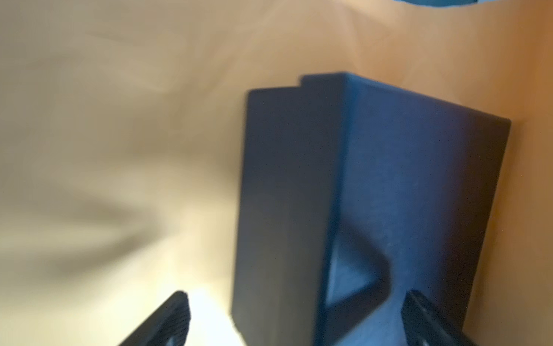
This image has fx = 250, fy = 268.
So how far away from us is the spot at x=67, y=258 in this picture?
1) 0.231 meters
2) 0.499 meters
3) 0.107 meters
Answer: 3) 0.107 meters
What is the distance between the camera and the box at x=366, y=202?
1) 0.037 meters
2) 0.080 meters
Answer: 2) 0.080 meters
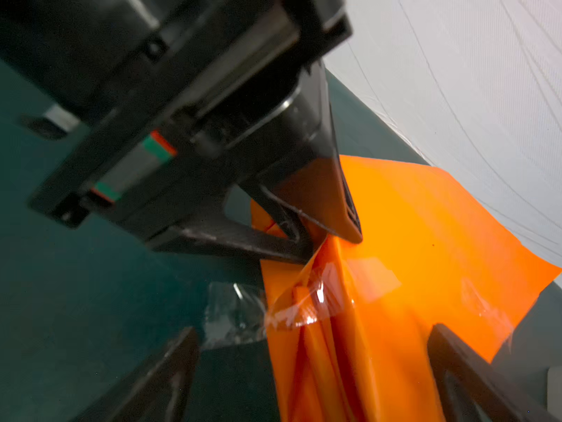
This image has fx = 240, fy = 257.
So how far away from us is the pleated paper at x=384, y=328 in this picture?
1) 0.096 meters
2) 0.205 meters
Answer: 1) 0.096 meters
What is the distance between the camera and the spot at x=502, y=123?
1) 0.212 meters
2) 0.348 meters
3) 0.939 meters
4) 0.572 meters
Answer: 2) 0.348 meters
